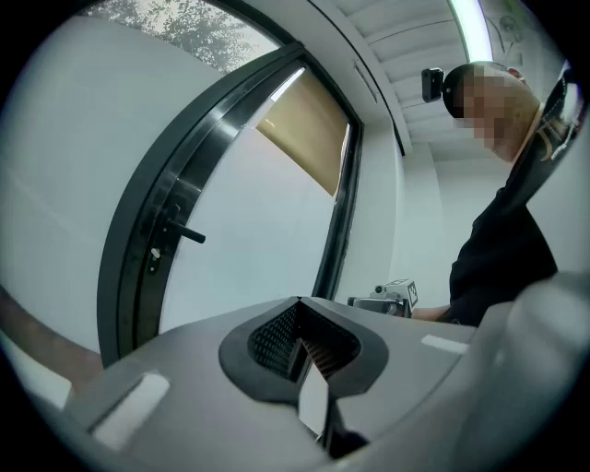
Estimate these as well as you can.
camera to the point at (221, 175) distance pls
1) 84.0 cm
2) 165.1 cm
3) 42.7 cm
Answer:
3
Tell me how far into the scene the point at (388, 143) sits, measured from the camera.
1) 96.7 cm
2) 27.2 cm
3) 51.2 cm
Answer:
1
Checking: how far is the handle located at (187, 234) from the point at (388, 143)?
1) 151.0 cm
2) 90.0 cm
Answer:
1
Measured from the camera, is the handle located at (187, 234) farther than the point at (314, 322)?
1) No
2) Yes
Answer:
2
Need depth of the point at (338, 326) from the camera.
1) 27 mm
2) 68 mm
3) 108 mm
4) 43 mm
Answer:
2
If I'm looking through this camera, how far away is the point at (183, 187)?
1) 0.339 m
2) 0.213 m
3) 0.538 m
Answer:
1
